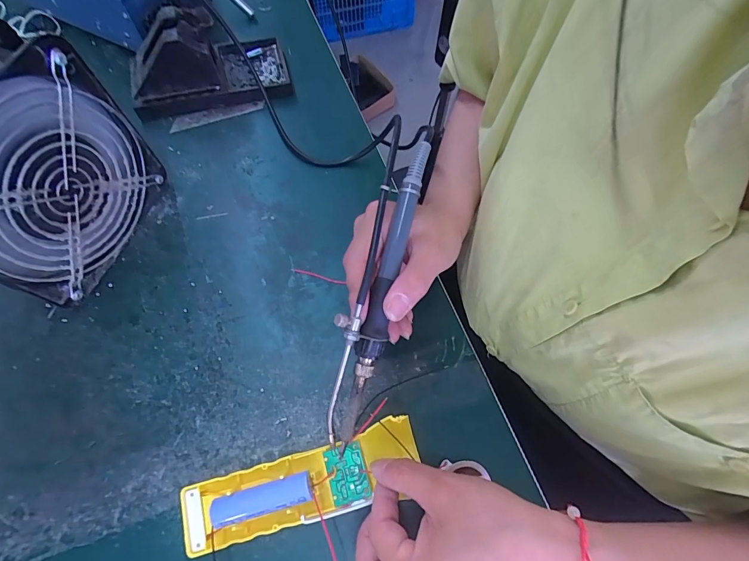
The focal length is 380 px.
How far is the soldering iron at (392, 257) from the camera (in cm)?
24.4
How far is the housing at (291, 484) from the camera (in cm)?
25.7
